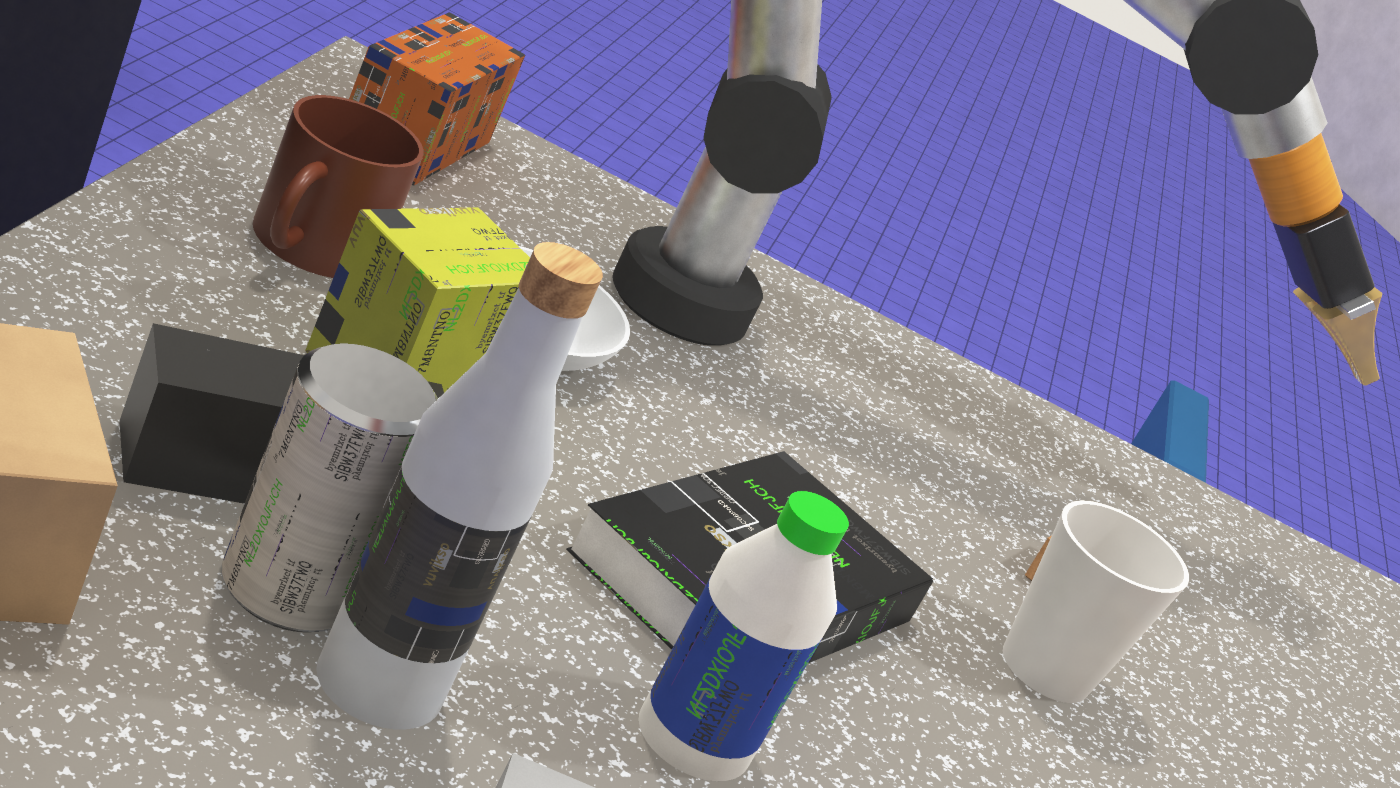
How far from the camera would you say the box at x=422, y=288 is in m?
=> ~1.07m
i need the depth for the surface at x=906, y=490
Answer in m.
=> ~1.30m
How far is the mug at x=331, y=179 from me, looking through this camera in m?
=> ~1.18m
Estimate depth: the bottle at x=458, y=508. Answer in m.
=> ~0.85m
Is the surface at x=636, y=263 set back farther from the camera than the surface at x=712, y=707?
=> yes
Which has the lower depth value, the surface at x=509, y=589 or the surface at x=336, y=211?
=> the surface at x=509, y=589
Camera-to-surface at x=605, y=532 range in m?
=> ~1.07m
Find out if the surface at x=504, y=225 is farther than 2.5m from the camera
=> no
